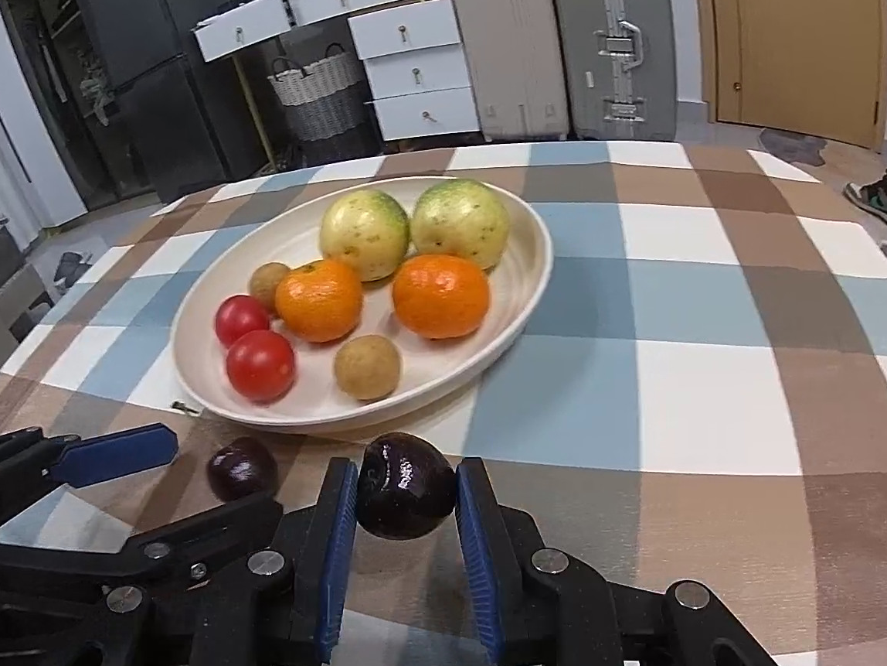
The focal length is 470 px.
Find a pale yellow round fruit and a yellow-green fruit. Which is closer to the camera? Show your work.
Pale yellow round fruit: at (366, 364), depth ≈ 19.7 cm
Yellow-green fruit: at (460, 218), depth ≈ 22.9 cm
Comparison: 19.7 < 22.9
Answer: pale yellow round fruit
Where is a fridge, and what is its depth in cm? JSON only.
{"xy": [164, 110], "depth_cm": 193.1}
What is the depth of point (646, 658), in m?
0.06
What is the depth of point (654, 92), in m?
1.27
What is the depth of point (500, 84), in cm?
139.7
